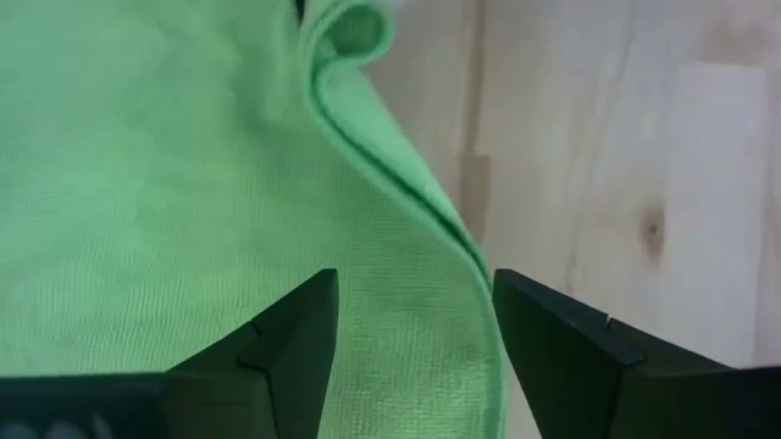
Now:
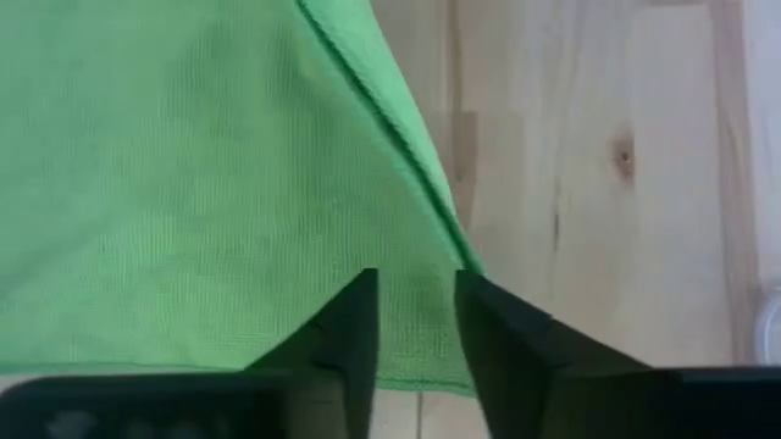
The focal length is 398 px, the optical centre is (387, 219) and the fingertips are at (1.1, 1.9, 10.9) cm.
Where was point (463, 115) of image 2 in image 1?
[476, 157]
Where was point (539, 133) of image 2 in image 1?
[560, 191]
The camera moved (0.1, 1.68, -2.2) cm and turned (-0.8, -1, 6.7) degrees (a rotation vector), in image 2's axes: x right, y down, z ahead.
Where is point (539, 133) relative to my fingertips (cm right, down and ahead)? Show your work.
Match in image 1: (560, 191)
Lens distortion: small
Corrected for the turn = (560, 191) rotated by (0.8, 1, -6.7) degrees = (564, 165)
Parallax in y = 165 - 133 = 32 px
Pixels from centre = 165 - 219 = -54 px
Depth = (focal length · move down - pixels from centre · move ahead) / parallax = (398 · 1.68 - (-54) · (-2.2)) / 32 = (668.64 - 118.8) / 32 = 549.84 / 32 = 17.2 cm
Right of the camera = (x - centre x) · depth / focal length = (539 - 387) · 17.2 / 398 = 6.6 cm
Down from the camera = (y - centre y) · depth / focal length = (133 - 219) · 17.2 / 398 = -3.7 cm
From the fingertips = (right, down, depth) - fingertips = (6.6, -3.7, 17.2) - (1.1, 1.9, 10.9) = (5.5, -5.6, 6.3) cm
Would closing now pinch that exact spot? no
